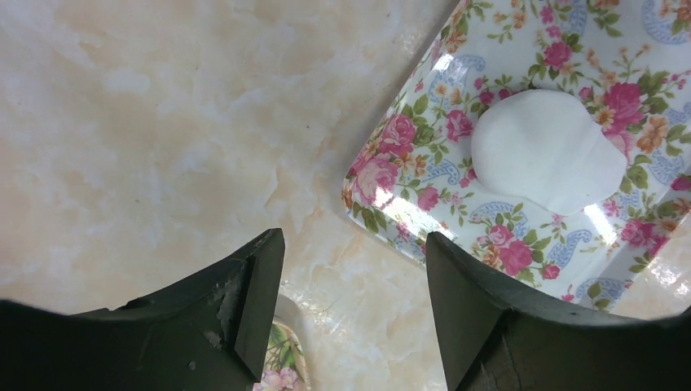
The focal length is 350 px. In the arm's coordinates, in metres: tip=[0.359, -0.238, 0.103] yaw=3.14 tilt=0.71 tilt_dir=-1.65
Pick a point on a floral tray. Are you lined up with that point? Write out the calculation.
Floral tray: at (598, 49)
Where the gripper would land if lowered straight down: (343, 206)
Error right in the image ≈ 0.163 m
Error up in the image ≈ 0.101 m
Image right, in the arm's axes = (cos(yaw), sin(yaw)) = (cos(3.14), sin(3.14)) = (-1.000, 0.002)
Image up, in the arm's axes = (-sin(yaw), cos(yaw)) = (-0.002, -1.000)
Move = error right * image right + error up * image up = 0.163 * (-1.000, 0.002) + 0.101 * (-0.002, -1.000) = (-0.163, -0.101) m
Target = tip + move = (0.359, -0.238) + (-0.163, -0.101) = (0.196, -0.339) m
Length of the move = sqrt((-0.163)^2 + (-0.101)^2) = 0.192 m
Lined up (within 0.02 m)? 0.192 >= 0.02, so no
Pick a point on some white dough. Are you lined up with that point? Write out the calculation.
White dough: at (547, 160)
Where the gripper would land if lowered straight down: (343, 206)
Error right in the image ≈ 0.136 m
Error up in the image ≈ 0.030 m
Image right, in the arm's axes = (cos(yaw), sin(yaw)) = (cos(3.14), sin(3.14)) = (-1.000, 0.002)
Image up, in the arm's axes = (-sin(yaw), cos(yaw)) = (-0.002, -1.000)
Move = error right * image right + error up * image up = 0.136 * (-1.000, 0.002) + 0.030 * (-0.002, -1.000) = (-0.136, -0.030) m
Target = tip + move = (0.359, -0.238) + (-0.136, -0.030) = (0.223, -0.268) m
Length of the move = sqrt((-0.136)^2 + (-0.030)^2) = 0.139 m
Lined up (within 0.02 m)? 0.139 >= 0.02, so no
